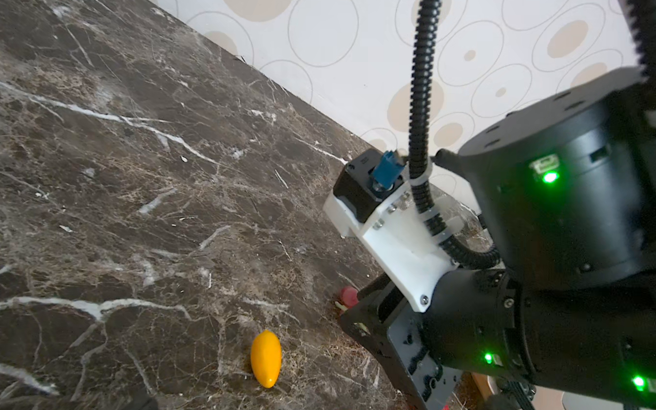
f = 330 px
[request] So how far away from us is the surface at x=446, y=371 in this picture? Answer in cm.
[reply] around 20.5 cm
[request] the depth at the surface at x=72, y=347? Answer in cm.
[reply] around 18.5 cm
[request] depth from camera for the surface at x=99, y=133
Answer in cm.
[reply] around 27.2 cm
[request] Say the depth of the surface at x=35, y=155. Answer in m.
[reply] around 0.230 m
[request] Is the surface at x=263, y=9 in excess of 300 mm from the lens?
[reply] yes
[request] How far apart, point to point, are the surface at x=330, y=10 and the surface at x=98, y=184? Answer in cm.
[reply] around 38.1 cm
